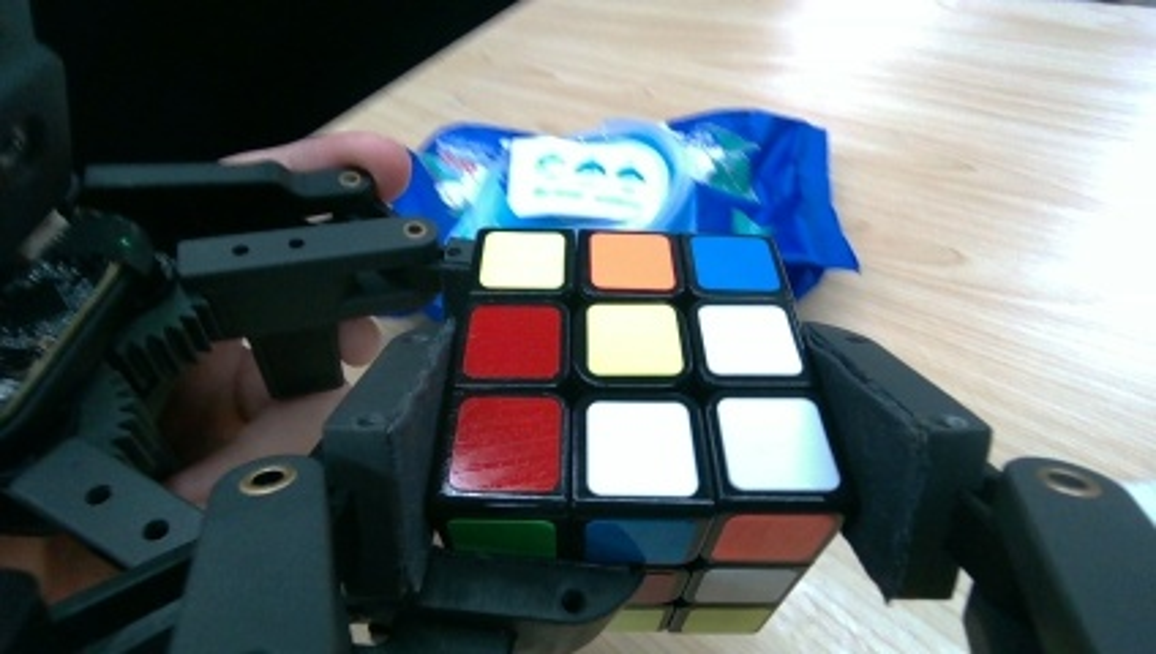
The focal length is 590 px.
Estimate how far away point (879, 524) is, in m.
0.073
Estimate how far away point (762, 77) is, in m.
0.376
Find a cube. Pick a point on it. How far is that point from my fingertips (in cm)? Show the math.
Where the fingertips would meet: pixel (623, 372), depth ≈ 11.2 cm
Cube: pixel (633, 339), depth ≈ 9.0 cm
Forward = object depth - fingertip depth = 9.0 - 11.2 = -2.2 cm
Right of the fingertips ≈ 0.0 cm
Down from the fingertips ≈ -0.7 cm
Straight-line distance = √(forward² + right² + down²) = √((-2.2)² + 0.0² + (-0.7)²) = 2.3 cm
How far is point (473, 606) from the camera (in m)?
0.082
